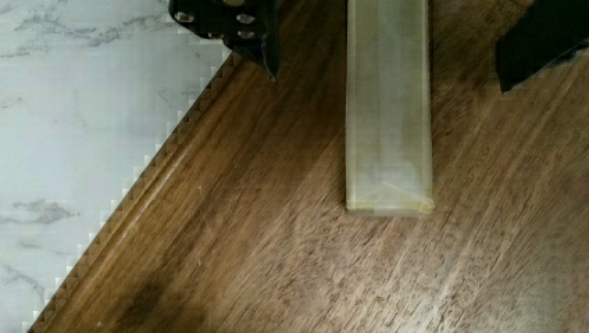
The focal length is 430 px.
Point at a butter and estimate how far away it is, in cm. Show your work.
Position in the image: (388, 118)
Edges: (346, 108), (429, 108)
Size in pixels = 429 − 346 = 83 px
Real size ≈ 3.1 cm
Depth = focal length × real size / size in pixels = 430 × 3.1 / 83 = 16.1 cm
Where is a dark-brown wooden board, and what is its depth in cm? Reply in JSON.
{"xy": [278, 264], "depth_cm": 19.0}
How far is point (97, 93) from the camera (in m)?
0.229
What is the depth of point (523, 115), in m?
0.186
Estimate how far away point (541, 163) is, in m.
0.181
